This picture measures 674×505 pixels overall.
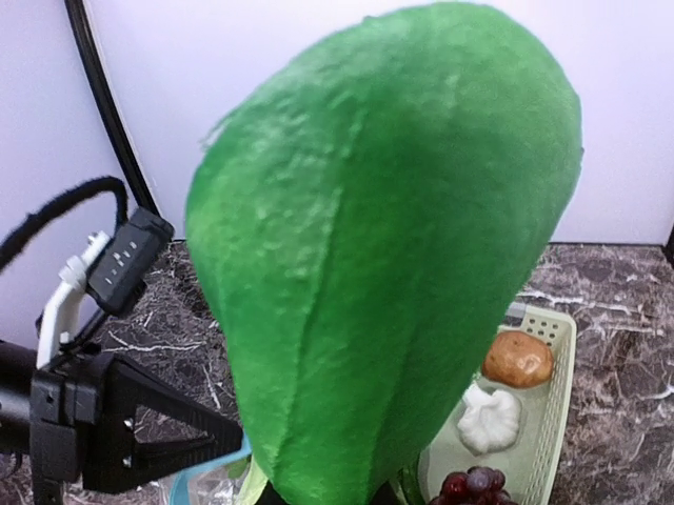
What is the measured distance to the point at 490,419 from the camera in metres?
0.328

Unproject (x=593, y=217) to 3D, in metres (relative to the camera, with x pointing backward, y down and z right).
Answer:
(-0.554, -0.069, 0.504)

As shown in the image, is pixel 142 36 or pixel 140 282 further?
pixel 142 36

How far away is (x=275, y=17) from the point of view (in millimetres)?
506

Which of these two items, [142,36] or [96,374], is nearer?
[96,374]

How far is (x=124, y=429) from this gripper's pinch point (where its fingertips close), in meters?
0.107

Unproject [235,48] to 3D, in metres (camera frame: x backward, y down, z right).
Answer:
(-0.554, -0.361, -0.162)

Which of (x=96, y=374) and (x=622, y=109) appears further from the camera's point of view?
(x=622, y=109)

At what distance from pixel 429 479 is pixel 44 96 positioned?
34.98 inches

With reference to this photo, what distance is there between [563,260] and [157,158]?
858 mm

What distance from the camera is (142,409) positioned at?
435 millimetres

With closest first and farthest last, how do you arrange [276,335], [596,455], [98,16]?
[276,335]
[596,455]
[98,16]

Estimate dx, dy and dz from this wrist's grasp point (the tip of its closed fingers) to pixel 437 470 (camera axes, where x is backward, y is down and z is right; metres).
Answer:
(-0.227, 0.177, 0.116)

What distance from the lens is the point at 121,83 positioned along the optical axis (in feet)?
2.115

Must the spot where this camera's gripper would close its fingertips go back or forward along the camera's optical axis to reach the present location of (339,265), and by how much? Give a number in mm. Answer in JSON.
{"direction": "back", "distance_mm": 42}

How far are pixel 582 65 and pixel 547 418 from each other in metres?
0.511

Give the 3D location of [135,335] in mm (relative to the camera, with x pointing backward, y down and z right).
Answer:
(-582, 148, -349)

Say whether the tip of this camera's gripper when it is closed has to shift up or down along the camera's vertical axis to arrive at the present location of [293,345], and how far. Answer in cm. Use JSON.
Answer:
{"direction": "up", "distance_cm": 3.7}

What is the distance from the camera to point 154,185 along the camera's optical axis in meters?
0.797

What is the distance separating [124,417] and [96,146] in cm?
75.2

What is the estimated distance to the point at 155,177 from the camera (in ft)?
2.563

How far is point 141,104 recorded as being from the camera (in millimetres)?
667

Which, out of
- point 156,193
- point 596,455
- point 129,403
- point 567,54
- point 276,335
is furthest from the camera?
point 156,193

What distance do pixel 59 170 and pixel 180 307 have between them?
0.385 meters

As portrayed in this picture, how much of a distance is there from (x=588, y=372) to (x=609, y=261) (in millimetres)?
259

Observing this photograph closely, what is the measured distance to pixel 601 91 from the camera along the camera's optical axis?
425 mm

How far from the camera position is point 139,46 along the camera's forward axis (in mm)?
583
